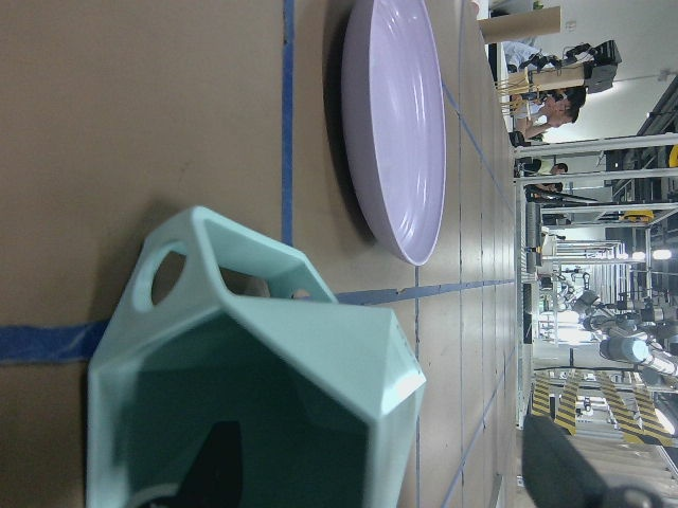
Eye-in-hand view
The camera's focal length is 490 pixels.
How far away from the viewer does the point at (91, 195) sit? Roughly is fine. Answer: The depth is 13 centimetres.
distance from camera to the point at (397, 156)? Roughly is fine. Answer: Roughly 38 centimetres from the viewpoint.
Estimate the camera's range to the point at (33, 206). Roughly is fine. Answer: The point at (33, 206) sits about 12 centimetres away.
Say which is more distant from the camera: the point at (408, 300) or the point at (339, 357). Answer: The more distant is the point at (408, 300).
